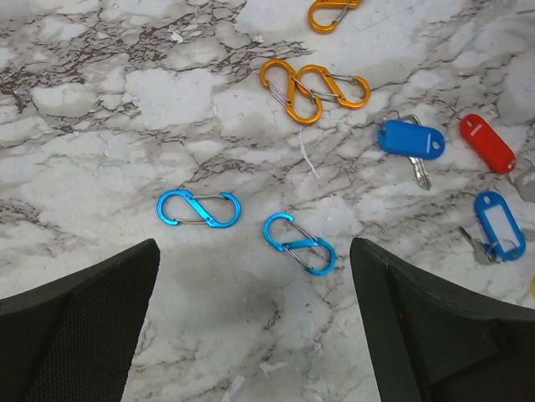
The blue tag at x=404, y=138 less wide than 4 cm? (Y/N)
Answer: Y
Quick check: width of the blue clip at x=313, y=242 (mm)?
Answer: 19 mm
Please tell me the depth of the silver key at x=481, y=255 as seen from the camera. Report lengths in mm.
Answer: 219 mm
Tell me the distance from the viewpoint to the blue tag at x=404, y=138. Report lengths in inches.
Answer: 8.5 in
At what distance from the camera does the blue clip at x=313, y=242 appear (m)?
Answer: 0.208 m
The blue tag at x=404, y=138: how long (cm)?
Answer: 4.8 cm
